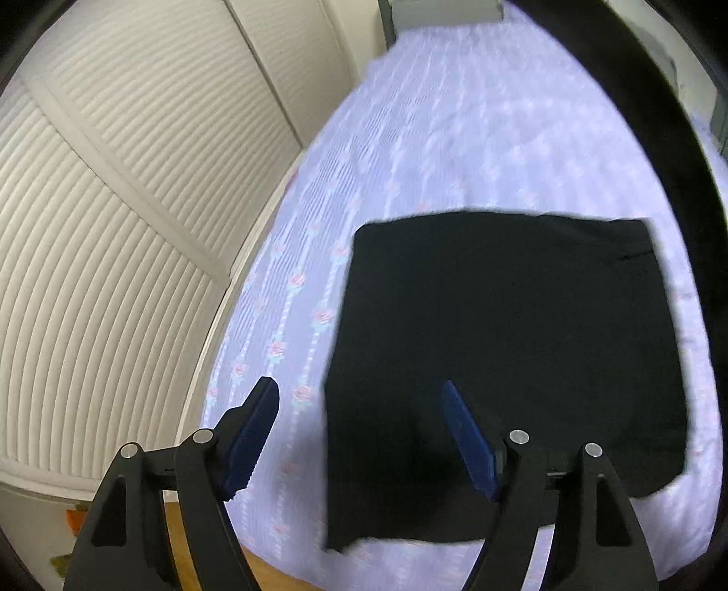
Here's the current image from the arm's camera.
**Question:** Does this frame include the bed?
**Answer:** Yes

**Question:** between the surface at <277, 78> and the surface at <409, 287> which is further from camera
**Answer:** The surface at <277, 78>

